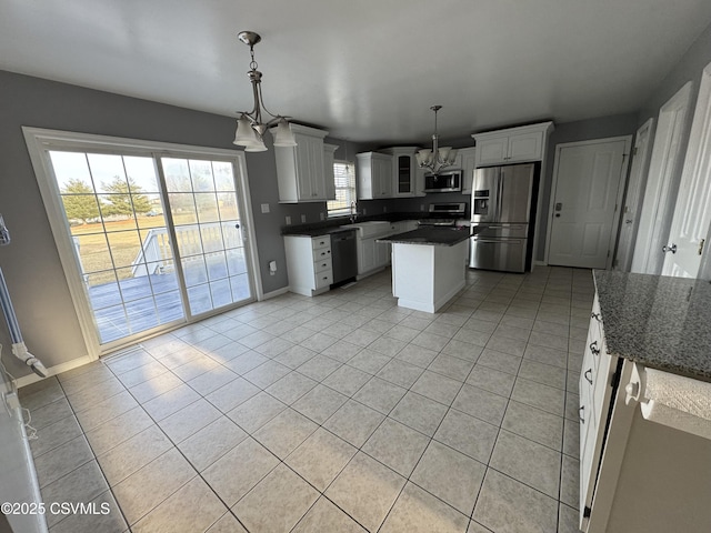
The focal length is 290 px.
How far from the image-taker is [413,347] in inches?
105

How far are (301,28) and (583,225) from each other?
5.06 metres

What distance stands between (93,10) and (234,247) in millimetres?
2546

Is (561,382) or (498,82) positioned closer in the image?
(561,382)

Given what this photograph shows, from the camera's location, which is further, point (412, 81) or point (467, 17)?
point (412, 81)

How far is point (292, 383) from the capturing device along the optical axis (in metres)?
2.23

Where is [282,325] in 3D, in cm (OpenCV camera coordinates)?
(-83, 68, 328)

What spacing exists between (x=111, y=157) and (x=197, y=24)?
1750 mm

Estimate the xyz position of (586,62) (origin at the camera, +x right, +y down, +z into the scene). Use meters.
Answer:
(1.96, -1.74, 2.46)

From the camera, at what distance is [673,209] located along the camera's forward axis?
2.30 metres

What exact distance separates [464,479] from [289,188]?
3714 millimetres

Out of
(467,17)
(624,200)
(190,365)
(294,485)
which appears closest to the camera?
(294,485)

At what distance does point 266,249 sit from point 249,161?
1.18m

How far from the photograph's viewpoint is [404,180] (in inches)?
239

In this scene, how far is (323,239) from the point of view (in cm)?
420

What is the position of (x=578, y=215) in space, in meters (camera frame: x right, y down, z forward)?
(3.66, -0.83, 4.73)

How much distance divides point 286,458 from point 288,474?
10 cm

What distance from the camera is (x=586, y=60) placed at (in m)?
2.41

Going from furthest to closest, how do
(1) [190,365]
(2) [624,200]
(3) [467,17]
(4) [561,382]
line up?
(2) [624,200] > (1) [190,365] > (4) [561,382] > (3) [467,17]

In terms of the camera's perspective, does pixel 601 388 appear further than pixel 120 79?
No

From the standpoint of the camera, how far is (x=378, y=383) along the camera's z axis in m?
2.18

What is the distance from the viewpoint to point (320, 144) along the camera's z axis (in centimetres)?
436

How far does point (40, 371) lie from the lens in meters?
2.25
